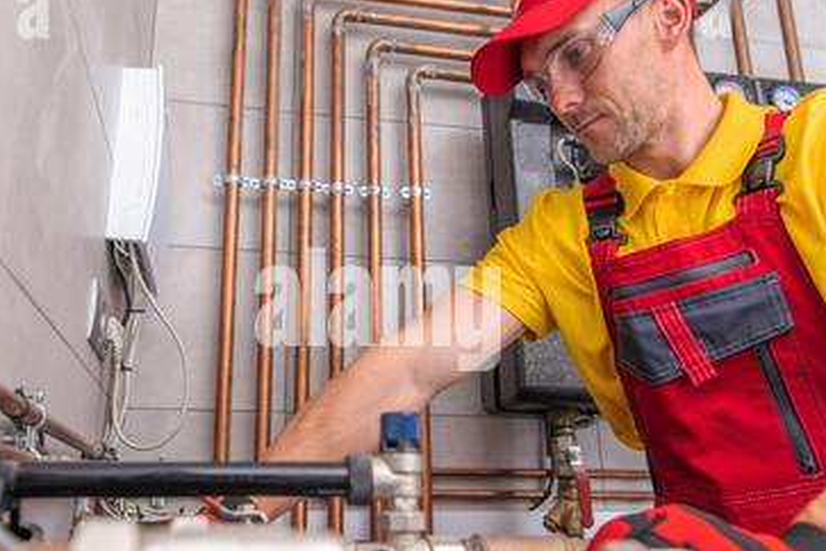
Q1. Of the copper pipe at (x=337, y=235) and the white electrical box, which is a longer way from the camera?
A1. the copper pipe

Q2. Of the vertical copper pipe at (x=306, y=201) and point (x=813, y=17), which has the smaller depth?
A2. the vertical copper pipe at (x=306, y=201)

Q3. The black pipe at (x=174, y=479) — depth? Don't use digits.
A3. eighty-eight centimetres

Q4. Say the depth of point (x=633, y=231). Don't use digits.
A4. one hundred forty-six centimetres

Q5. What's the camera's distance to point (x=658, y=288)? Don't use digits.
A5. one hundred thirty-seven centimetres

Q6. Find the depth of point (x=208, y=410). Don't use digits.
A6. two hundred five centimetres

